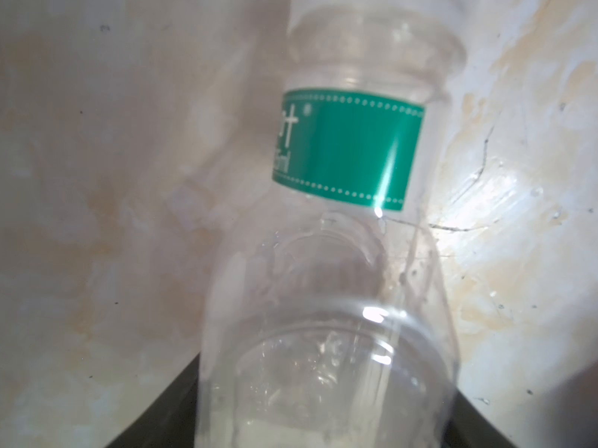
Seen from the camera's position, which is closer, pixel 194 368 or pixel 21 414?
pixel 194 368

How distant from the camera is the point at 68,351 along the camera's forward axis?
124mm

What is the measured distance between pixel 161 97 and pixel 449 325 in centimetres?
14.2

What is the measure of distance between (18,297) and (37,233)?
0.03 m

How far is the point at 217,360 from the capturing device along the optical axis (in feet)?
0.29

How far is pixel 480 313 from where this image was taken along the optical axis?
0.336 ft

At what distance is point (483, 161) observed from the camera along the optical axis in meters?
0.09

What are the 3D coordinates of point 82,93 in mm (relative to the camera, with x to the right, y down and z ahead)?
(-81, -46, 95)

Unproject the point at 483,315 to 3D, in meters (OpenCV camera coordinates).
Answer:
(0.077, 0.035, 0.102)

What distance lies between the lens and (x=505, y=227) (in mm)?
93

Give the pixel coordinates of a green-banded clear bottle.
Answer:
[333, 271]

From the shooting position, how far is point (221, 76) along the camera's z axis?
90 mm

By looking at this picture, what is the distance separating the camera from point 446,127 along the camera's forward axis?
0.09 m

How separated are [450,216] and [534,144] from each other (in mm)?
37

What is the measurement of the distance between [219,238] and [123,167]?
0.04 metres

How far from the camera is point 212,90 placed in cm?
9.1

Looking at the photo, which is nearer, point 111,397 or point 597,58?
point 597,58

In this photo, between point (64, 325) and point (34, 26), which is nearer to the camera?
point (34, 26)
